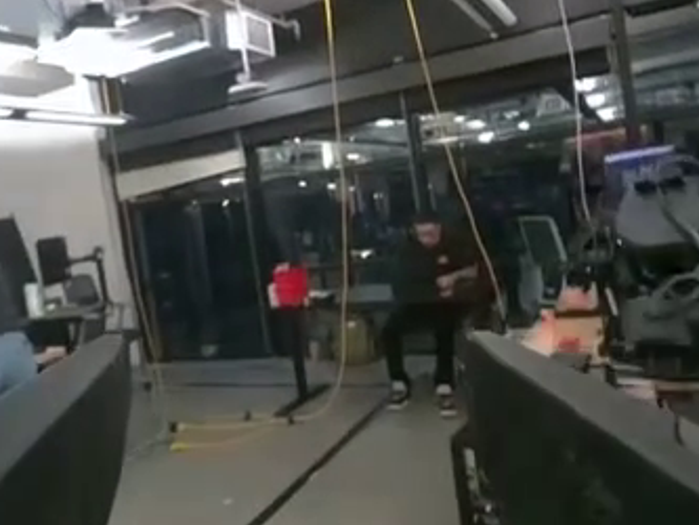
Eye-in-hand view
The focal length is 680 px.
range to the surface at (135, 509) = 11.5 ft.
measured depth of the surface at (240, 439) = 14.4 ft.
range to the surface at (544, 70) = 16.8 ft.
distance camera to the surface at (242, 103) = 18.5 ft.
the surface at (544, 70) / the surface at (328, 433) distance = 9.8 ft.
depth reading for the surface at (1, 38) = 12.0 ft.
